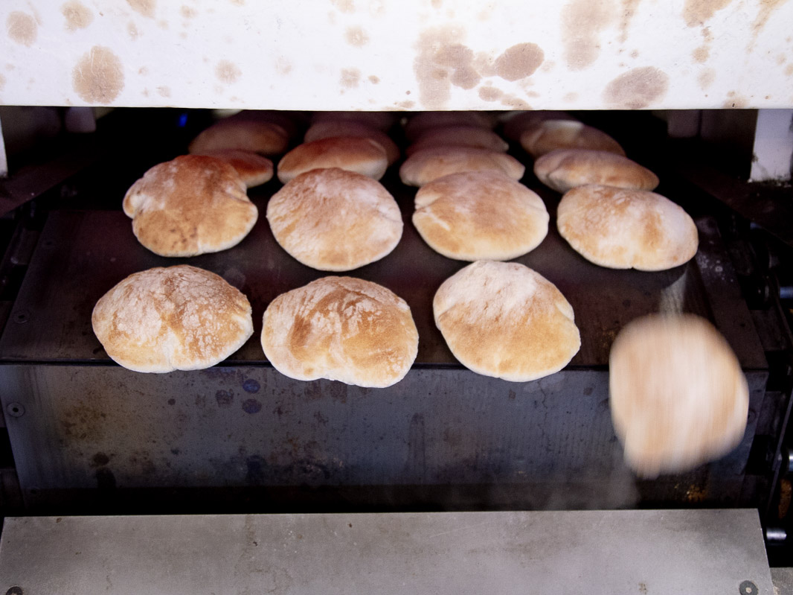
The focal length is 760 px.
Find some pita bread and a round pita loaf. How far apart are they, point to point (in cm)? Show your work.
Pita bread: at (172, 320), depth ≈ 74.6 cm
Round pita loaf: at (676, 394), depth ≈ 75.7 cm
Gap in the image plane ≈ 50.6 cm
Depth gap = 75.7 − 74.6 = 1.1 cm
Total distance = √(gap in the image plane² + depth gap²) = √(50.6² + 1.1²) = 50.6 cm
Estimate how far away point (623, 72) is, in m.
0.643
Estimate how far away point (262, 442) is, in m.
0.788
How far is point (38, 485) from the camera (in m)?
0.803
